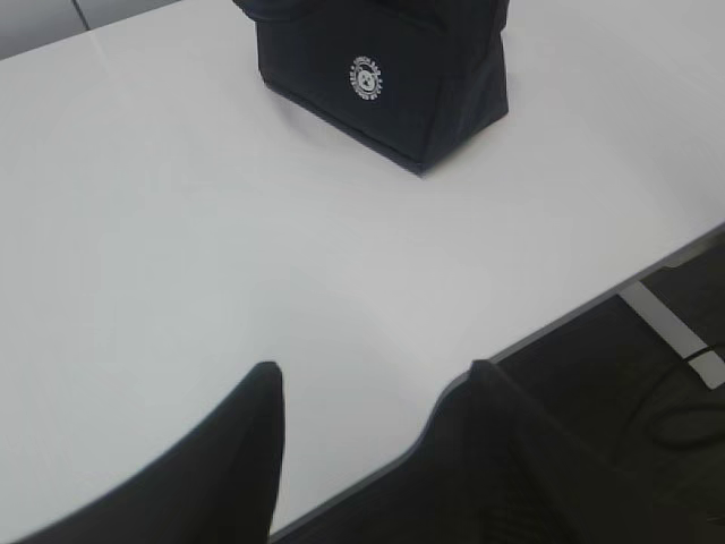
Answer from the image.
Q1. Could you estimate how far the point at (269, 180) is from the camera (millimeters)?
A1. 461 mm.

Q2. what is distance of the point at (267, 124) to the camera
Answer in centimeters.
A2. 50.4 cm.

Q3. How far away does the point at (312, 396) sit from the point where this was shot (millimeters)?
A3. 344 mm.

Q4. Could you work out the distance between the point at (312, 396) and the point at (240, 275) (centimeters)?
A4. 10.9 cm.

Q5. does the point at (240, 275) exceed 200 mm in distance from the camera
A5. Yes.

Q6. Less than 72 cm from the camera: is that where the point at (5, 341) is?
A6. Yes.

